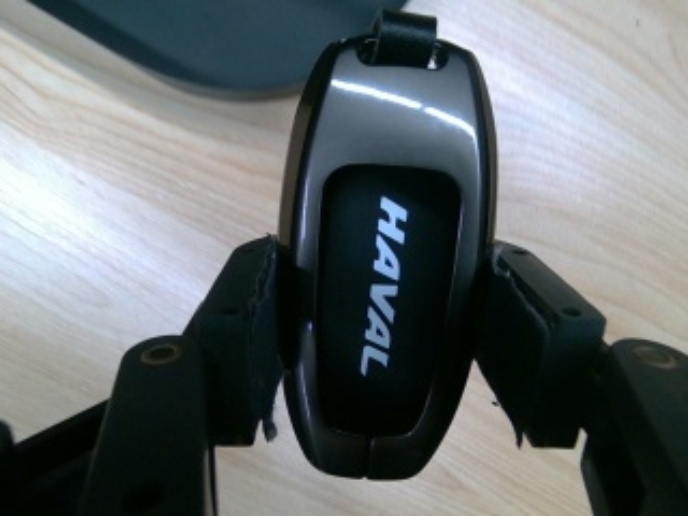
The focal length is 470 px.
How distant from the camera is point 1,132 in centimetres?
18.6

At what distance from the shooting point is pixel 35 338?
0.660 feet

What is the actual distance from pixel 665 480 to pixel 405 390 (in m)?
0.045

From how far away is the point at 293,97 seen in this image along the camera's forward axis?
196mm

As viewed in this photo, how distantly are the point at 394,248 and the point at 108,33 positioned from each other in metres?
0.169

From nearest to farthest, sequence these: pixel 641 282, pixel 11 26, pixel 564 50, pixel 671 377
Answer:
pixel 671 377 → pixel 11 26 → pixel 564 50 → pixel 641 282

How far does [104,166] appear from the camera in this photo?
19.3 centimetres

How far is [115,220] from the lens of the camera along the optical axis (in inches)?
7.76

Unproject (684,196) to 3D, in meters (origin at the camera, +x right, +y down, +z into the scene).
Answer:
(0.163, -0.029, 0.224)

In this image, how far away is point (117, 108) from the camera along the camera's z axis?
0.190m

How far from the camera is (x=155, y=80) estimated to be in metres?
0.189

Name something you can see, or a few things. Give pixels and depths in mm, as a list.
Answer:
- key fob [385, 248]: 82 mm

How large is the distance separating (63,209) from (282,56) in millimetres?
112

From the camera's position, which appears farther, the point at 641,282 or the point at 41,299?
the point at 641,282

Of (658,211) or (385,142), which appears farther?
(658,211)

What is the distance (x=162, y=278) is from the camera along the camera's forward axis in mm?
203

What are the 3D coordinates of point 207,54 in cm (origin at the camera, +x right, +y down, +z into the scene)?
(-5.6, -8.3, 18.9)
